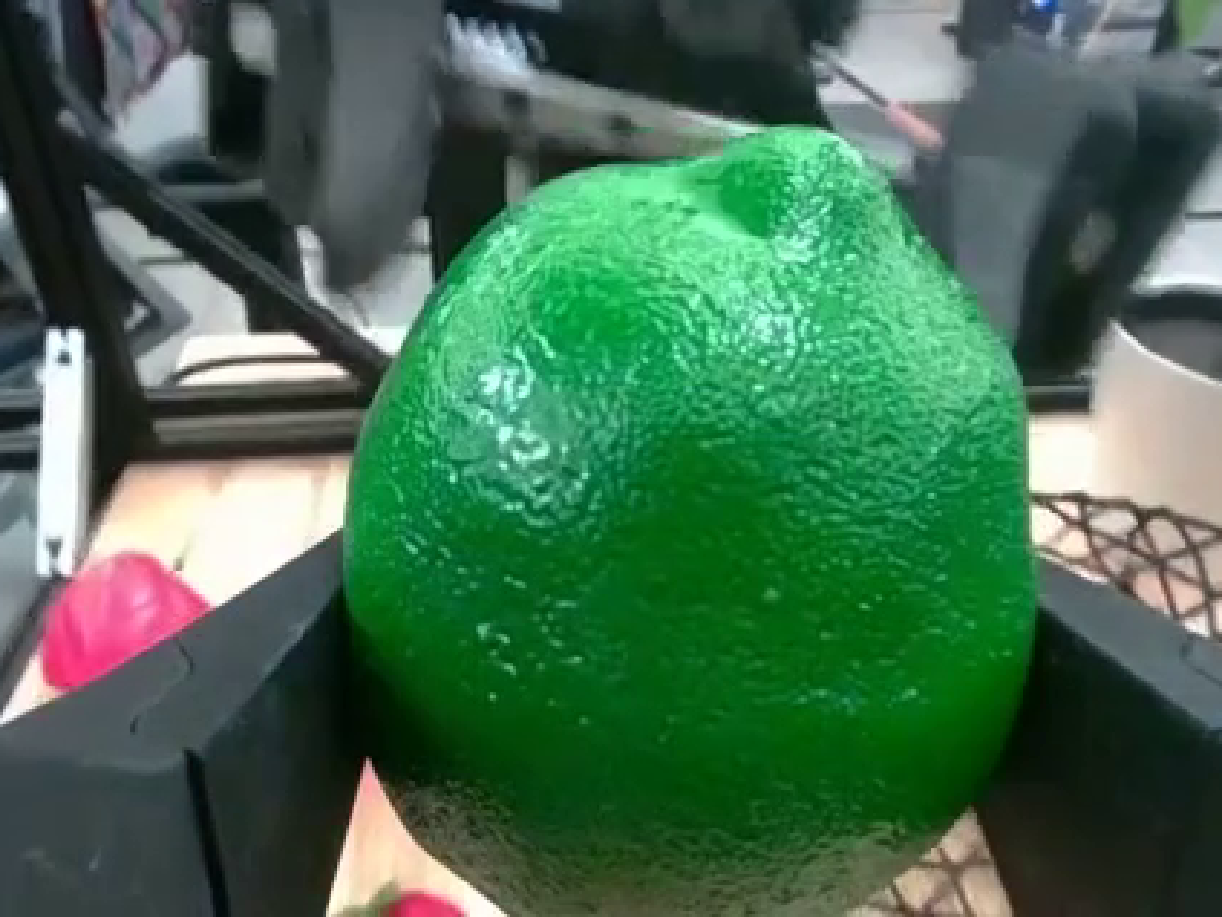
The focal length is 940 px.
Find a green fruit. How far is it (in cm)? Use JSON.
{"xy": [690, 514], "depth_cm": 7.2}
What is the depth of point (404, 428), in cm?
8.2
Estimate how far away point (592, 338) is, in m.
0.075
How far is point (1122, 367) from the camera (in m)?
0.516
